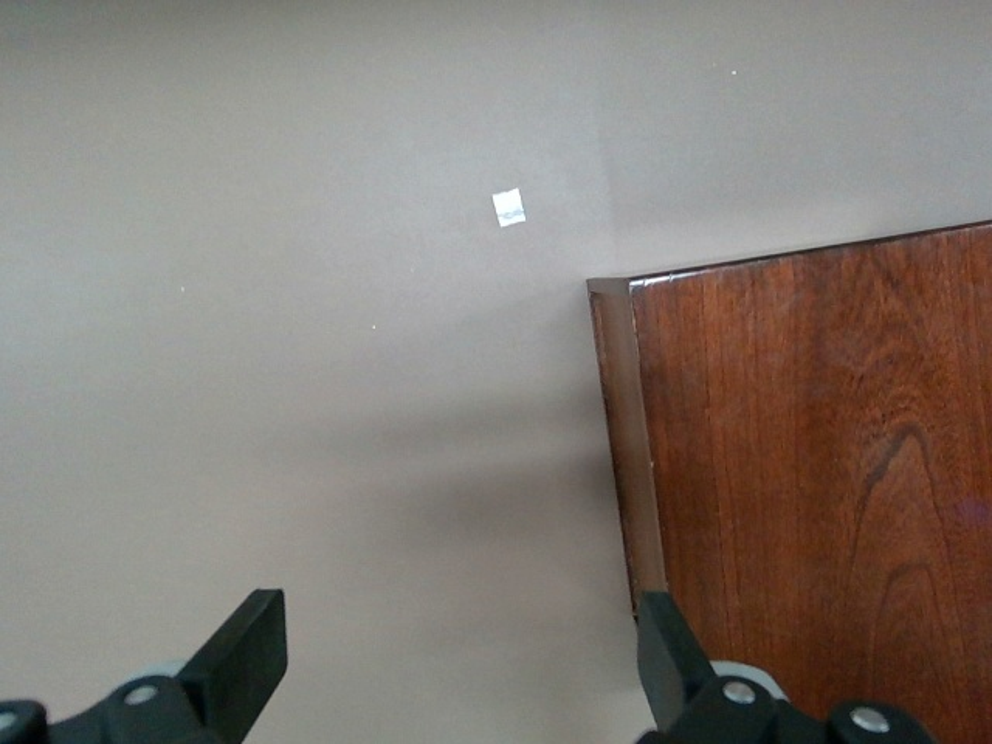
- Going 30 cm along the direction the fingers point: short of the small white scrap at (509, 208) still? True or false?
- True
- Please estimate how far the box at (822, 464) lies ahead of the gripper tips along its pointing axis. I need it in cm.
- 19.2 cm
- If the end effector should aim straight at the small white scrap at (509, 208), what in-plane move is needed? I need it in cm.
- 1.7 cm to the right, 18.0 cm up
- Would lining up on the box at (822, 464) mean heading right? True or false?
- True
